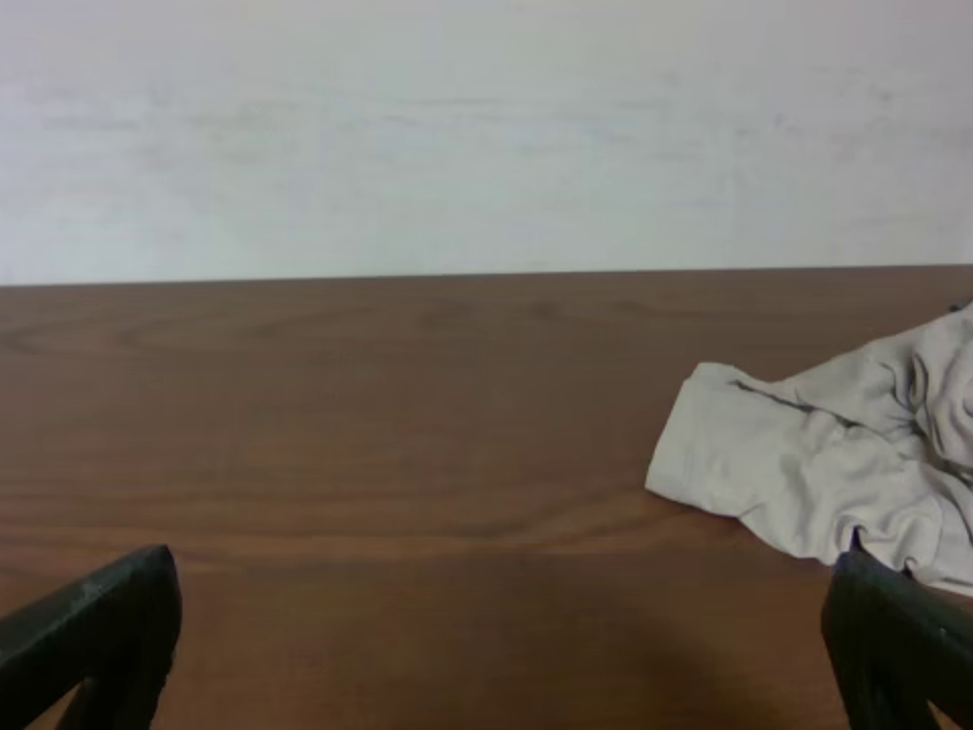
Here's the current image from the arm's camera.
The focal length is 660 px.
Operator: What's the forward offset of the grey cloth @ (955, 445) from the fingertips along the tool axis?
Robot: 21.9 cm
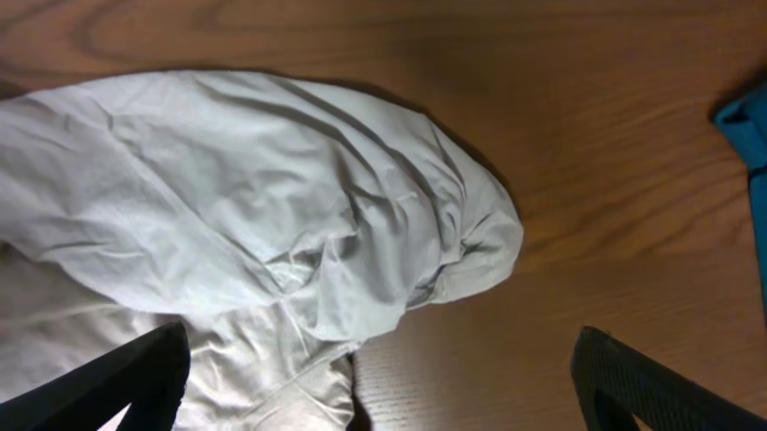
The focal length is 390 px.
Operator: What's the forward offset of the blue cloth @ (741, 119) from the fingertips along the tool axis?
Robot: 23.8 cm
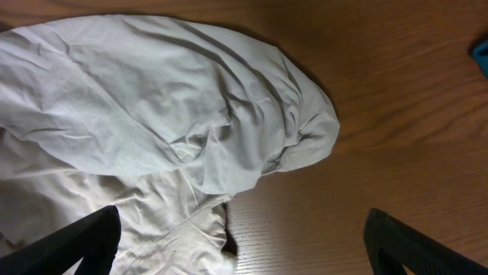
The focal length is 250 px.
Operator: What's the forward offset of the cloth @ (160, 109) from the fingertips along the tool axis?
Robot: 22.2 cm
